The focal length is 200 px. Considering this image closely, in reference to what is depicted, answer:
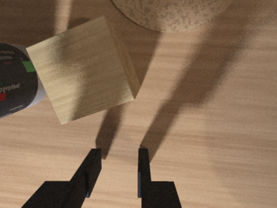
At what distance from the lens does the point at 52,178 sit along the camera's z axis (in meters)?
0.164

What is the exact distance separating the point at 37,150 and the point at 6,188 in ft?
0.162

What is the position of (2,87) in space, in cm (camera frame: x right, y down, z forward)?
(-6.8, -0.8, 10.0)

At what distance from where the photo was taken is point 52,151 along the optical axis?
0.520ft

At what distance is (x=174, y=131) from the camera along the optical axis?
14.6 cm

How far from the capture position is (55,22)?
13.5cm

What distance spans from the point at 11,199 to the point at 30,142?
0.061 meters

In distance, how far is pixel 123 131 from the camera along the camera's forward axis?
0.149 m

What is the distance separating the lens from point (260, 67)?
0.130 m

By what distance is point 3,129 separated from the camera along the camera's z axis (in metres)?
0.158

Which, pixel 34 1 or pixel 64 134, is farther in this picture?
pixel 64 134

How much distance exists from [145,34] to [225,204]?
142mm

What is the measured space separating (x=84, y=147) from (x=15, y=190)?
0.250ft

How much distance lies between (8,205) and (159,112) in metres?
0.157

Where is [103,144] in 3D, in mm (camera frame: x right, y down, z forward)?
(-27, 31, 153)

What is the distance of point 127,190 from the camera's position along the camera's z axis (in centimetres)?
16.1

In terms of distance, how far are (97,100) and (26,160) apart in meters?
0.105

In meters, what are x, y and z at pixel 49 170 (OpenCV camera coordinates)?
(-0.073, 0.055, 0.163)

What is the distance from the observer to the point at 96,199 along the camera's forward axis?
0.544ft
